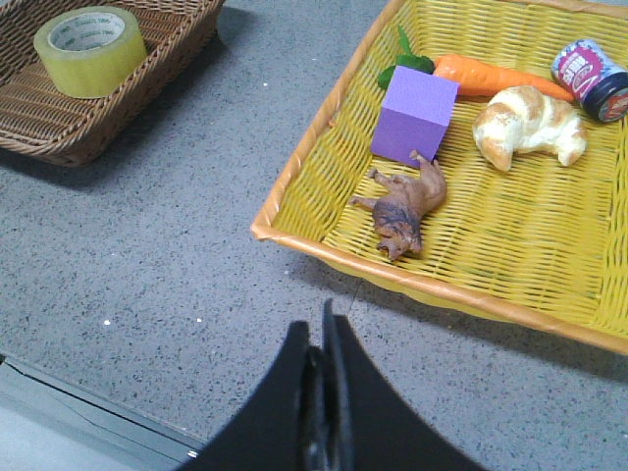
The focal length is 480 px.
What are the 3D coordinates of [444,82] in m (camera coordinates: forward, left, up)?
(0.441, -0.122, 0.128)

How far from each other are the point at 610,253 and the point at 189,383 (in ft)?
1.113

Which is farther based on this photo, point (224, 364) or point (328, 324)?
point (224, 364)

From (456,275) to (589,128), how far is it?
22.9 centimetres

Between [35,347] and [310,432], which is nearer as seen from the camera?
[310,432]

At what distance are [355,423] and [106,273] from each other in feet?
1.272

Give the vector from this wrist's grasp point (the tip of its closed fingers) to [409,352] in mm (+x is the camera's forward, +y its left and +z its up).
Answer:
(241, -70, -63)

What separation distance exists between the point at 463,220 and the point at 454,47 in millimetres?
246

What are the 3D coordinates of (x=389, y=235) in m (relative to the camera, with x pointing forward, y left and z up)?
(0.380, -0.062, -0.009)

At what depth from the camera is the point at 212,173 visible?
481mm

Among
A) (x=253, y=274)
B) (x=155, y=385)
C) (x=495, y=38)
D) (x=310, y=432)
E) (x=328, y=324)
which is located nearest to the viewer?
(x=310, y=432)

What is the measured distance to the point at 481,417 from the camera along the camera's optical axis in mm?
328

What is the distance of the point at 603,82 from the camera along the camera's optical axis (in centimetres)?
45.0

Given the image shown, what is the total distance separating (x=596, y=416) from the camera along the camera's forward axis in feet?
1.066

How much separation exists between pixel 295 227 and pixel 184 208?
0.441 ft

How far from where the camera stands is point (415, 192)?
0.398 m

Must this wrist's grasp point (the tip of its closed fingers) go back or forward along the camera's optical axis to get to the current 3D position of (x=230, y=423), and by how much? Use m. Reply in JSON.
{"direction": "back", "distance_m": 0.043}

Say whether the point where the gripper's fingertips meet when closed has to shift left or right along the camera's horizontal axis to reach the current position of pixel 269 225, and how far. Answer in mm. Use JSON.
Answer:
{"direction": "left", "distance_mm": 33}

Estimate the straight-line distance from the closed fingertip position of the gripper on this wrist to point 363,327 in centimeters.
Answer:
26.3

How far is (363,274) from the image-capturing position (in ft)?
1.137

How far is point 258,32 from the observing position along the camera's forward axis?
2.078ft

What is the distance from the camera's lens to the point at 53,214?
0.457m

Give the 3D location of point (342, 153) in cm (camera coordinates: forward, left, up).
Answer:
(44.0, -2.9, 6.4)

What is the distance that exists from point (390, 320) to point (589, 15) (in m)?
0.387

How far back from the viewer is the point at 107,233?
1.447 ft

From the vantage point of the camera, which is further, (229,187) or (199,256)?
(229,187)

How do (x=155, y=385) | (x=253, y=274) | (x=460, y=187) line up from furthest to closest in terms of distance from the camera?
(x=460, y=187) > (x=253, y=274) > (x=155, y=385)
